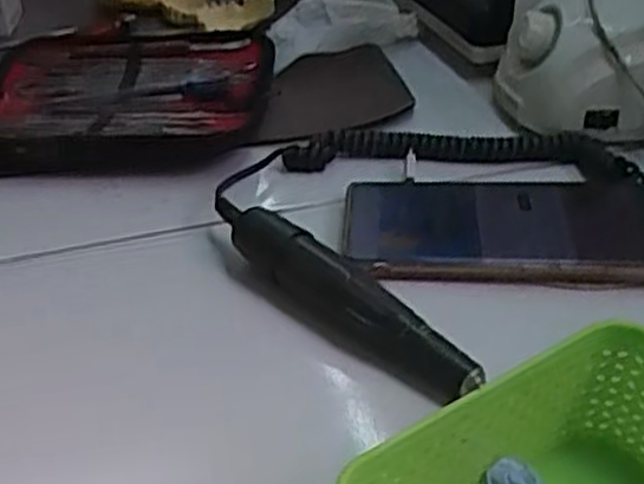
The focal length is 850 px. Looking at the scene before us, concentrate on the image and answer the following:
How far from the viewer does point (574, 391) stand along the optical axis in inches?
11.99

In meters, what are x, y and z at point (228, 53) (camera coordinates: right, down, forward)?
(-0.066, -0.132, 0.599)

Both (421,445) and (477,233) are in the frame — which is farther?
(477,233)

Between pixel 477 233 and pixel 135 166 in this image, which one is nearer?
pixel 477 233

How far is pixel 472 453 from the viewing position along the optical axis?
0.283 metres

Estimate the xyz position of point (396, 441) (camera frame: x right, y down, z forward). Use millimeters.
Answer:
(22, 59, 253)

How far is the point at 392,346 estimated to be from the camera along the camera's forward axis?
0.366 meters

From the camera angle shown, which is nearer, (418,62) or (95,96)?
(95,96)

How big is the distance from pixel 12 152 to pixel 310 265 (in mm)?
217

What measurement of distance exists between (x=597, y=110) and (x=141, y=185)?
269mm

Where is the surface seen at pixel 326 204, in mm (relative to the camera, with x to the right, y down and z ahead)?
(3, -21, 482)

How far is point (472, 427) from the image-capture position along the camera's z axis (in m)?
0.275

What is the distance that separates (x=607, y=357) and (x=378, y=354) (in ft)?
0.339

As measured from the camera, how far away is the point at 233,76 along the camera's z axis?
0.574 m

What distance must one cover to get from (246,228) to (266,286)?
3.0 centimetres

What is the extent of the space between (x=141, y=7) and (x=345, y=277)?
1.369 ft

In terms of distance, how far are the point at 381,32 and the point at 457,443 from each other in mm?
410

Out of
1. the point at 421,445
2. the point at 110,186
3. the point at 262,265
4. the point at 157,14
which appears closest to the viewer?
the point at 421,445

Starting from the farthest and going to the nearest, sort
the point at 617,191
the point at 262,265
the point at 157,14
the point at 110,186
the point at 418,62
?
the point at 157,14 → the point at 418,62 → the point at 110,186 → the point at 617,191 → the point at 262,265

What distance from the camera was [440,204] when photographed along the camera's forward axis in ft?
1.488

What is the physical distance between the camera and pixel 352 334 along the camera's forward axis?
38.1 centimetres

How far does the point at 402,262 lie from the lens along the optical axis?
413mm

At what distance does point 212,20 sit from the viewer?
0.675 meters
